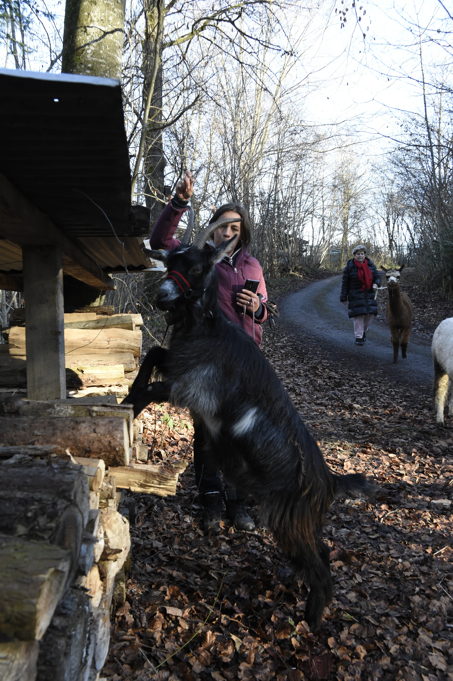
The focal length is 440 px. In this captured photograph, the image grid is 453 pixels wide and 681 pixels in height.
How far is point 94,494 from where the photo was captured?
88.4 inches

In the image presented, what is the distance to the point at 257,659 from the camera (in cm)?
266

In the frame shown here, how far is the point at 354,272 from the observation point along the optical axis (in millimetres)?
11344

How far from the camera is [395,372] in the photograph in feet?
31.9

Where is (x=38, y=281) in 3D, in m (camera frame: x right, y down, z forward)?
(-1.43, -0.45, 3.33)

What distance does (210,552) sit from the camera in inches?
143

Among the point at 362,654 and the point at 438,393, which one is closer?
the point at 362,654

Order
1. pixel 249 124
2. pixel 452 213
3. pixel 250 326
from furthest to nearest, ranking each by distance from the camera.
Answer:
pixel 452 213 → pixel 249 124 → pixel 250 326

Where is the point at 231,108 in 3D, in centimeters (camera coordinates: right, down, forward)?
(13, -662, 1249)

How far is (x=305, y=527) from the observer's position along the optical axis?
3.06 metres

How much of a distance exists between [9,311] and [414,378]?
27.6 feet

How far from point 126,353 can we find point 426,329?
12408mm

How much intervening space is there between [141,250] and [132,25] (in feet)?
16.2

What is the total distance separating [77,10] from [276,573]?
5.92 metres

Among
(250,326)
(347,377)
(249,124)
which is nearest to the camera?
(250,326)

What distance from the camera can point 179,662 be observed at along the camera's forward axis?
259 centimetres

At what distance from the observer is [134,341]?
191 inches

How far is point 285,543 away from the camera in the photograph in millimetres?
3072

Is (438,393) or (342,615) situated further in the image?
(438,393)

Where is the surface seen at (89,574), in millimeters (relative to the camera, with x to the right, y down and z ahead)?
(-660, 1131, 2111)

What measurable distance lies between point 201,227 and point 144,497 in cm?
655

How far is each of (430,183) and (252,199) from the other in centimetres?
858

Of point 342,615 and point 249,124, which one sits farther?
point 249,124
